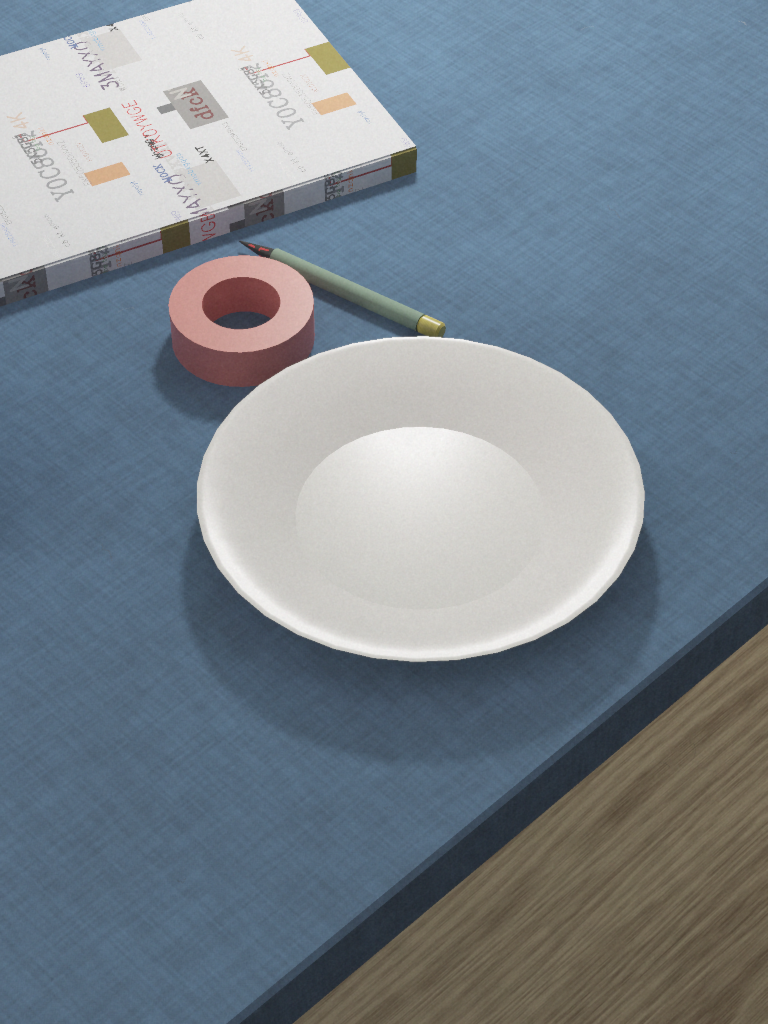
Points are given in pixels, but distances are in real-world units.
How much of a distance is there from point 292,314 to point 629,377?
0.139 meters

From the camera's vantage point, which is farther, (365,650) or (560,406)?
(560,406)

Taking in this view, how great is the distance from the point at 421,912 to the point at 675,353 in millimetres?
275

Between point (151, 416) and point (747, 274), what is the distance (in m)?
0.261

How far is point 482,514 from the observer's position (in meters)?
0.874

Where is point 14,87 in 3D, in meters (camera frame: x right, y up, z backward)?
(-0.168, 0.193, -1.042)

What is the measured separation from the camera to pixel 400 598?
845mm

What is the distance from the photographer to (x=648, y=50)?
1084 mm

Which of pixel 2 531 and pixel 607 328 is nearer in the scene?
pixel 2 531

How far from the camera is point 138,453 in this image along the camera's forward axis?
2.961ft

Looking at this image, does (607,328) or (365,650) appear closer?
(365,650)

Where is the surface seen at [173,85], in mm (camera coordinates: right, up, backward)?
(-96, 194, -1043)

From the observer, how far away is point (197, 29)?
1073 mm

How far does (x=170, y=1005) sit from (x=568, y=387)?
0.985 feet

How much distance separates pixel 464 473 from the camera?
2.917ft

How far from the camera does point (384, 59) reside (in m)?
1.079

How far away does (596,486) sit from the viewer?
87.2 centimetres
